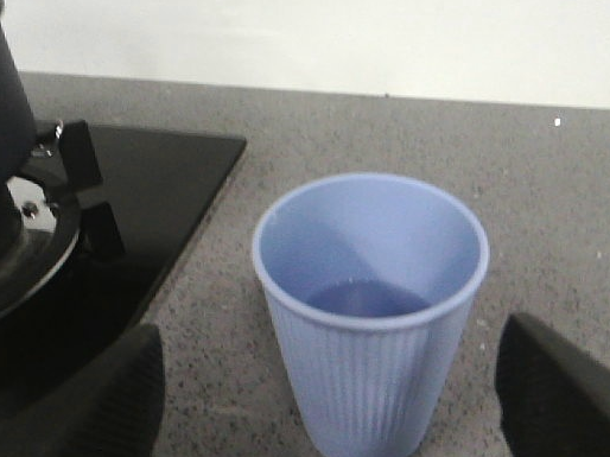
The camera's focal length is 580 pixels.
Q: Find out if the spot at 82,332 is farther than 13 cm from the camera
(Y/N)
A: Y
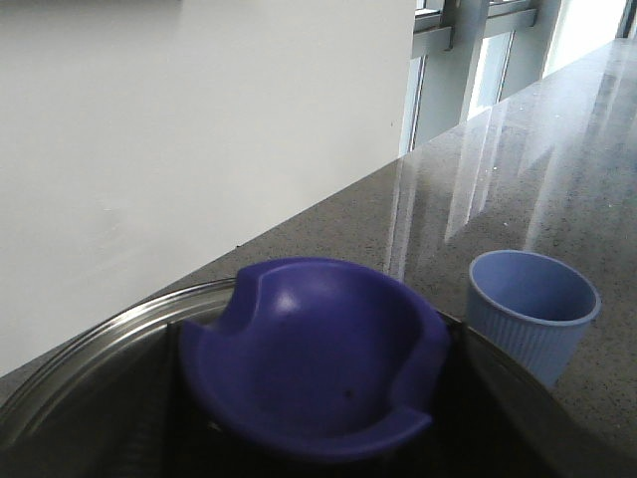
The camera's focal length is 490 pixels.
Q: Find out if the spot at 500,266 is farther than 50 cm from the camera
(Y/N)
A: N
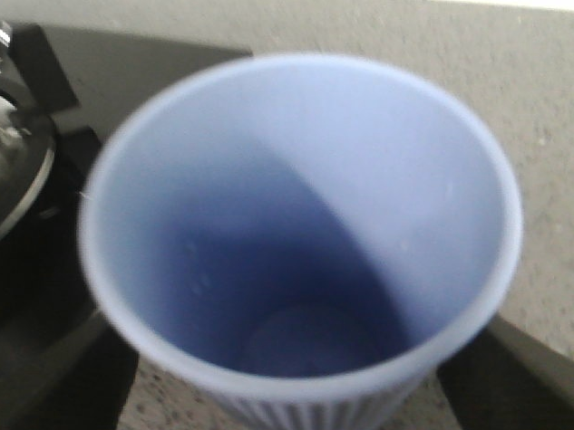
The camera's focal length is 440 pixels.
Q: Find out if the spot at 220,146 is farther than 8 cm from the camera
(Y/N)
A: Y
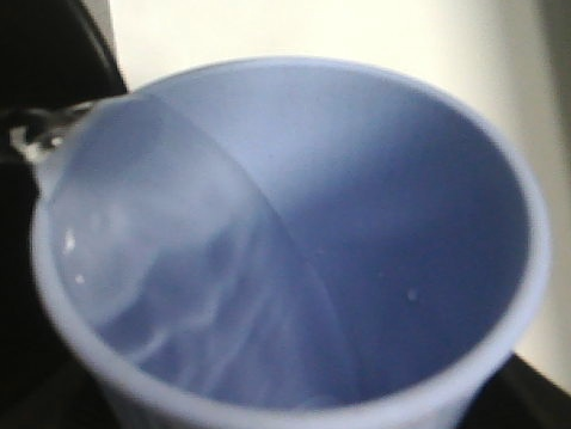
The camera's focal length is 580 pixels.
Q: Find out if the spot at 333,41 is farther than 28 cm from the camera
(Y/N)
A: Y
